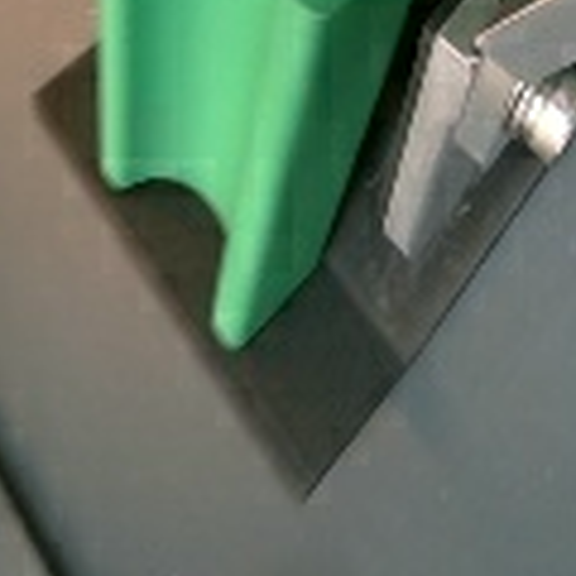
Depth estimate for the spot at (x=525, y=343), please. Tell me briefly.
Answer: Estimated at 20.4 centimeters.
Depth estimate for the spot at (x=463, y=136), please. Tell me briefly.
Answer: Estimated at 11.4 centimeters.
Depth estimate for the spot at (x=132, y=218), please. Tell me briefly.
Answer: Estimated at 21.3 centimeters.
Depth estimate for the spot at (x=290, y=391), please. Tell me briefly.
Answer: Estimated at 20.5 centimeters.
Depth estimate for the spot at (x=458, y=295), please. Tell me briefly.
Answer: Estimated at 20.5 centimeters.
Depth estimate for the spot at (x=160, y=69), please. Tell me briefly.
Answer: Estimated at 18.0 centimeters.
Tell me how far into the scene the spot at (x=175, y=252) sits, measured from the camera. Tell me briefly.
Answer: Maybe 21.2 centimeters.
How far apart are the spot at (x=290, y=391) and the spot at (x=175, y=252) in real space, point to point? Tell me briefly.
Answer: approx 4.3 centimeters
